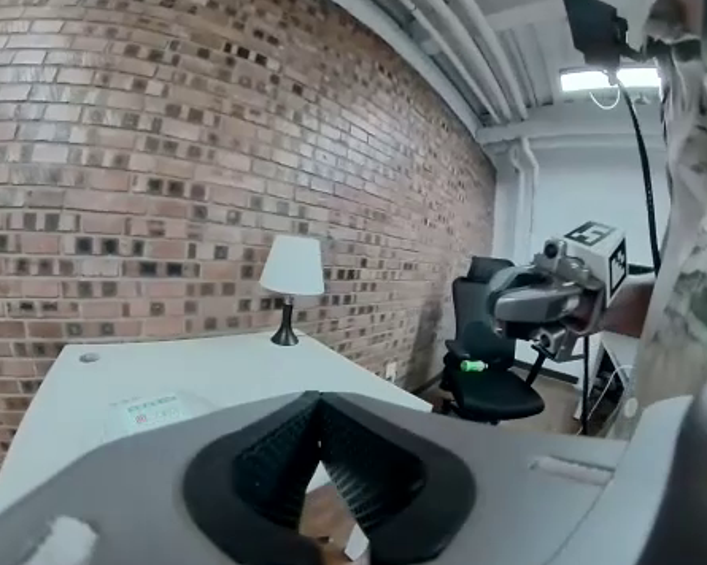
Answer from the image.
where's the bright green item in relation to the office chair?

The bright green item is on the seat of the office chair.

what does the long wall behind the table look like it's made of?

It looks like it's made of brick.

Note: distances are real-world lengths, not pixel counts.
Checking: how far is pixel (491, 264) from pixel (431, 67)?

around 1459 mm

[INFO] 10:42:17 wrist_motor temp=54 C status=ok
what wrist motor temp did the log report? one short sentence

The log reported a wrist motor temp of 54 C.

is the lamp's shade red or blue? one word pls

Neither.

